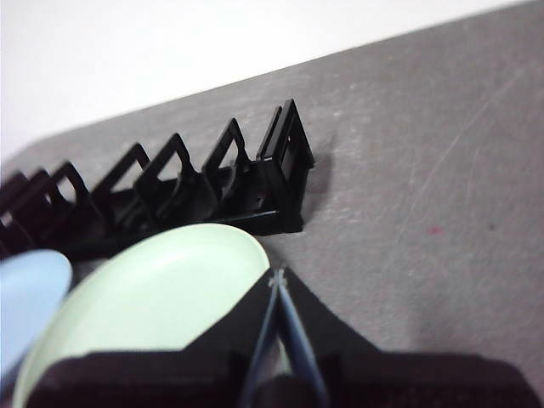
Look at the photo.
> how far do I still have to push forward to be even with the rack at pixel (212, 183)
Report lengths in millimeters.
219 mm
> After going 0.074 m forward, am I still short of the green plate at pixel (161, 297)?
yes
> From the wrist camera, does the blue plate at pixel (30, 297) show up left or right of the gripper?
left
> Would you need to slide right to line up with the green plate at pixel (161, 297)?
no
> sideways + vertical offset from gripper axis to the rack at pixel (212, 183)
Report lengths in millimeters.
left: 60 mm, down: 35 mm
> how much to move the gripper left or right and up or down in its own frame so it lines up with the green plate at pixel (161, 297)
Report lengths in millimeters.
left: 102 mm, down: 124 mm
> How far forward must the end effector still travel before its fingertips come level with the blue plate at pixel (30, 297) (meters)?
0.238 m
